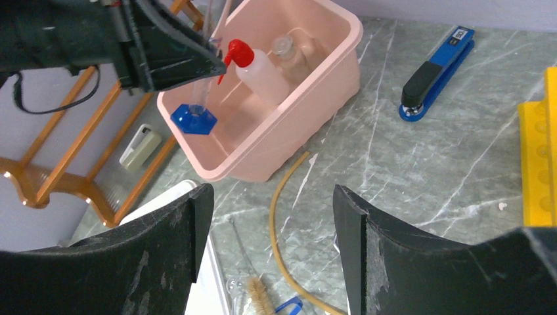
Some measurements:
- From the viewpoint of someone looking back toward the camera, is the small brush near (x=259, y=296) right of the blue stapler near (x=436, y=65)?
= yes
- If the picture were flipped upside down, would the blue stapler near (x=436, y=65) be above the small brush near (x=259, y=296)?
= no
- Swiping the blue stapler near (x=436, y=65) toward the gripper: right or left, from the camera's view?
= left
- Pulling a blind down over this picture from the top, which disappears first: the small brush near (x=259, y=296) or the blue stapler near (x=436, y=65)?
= the blue stapler
